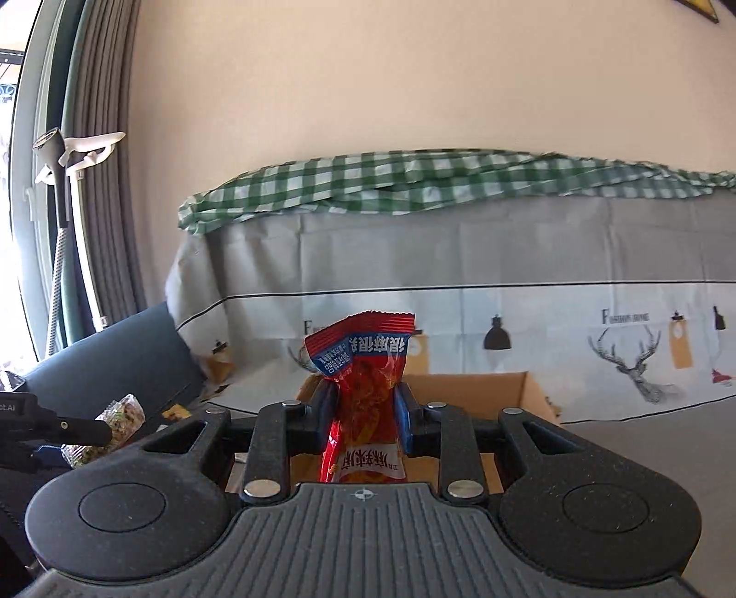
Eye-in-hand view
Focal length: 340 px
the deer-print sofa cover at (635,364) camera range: 54 centimeters.
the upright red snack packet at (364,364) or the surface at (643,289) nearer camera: The upright red snack packet at (364,364).
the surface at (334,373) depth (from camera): 13 centimeters.
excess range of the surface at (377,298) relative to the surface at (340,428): 56 centimeters.
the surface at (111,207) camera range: 85 centimeters.
